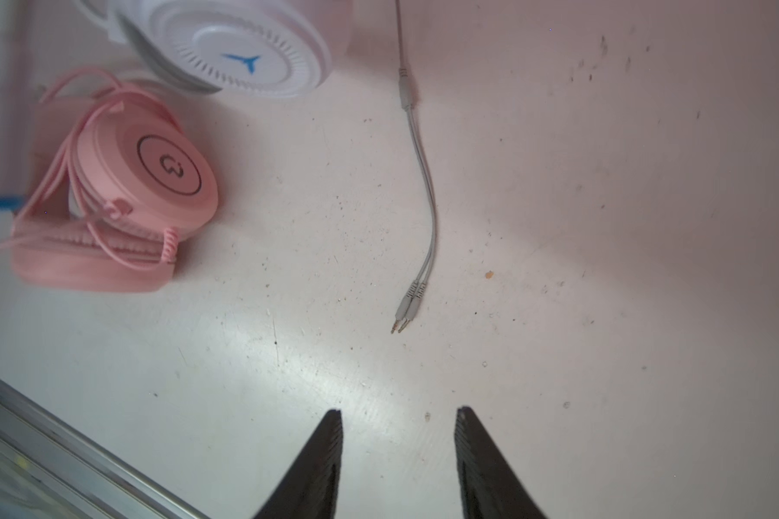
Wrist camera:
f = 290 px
The pink headset lies ahead of the gripper tips, along the gripper axis, by 14.8cm.
To aim the arm at the pink headset, jog it 19.8cm to the left and 2.9cm up.
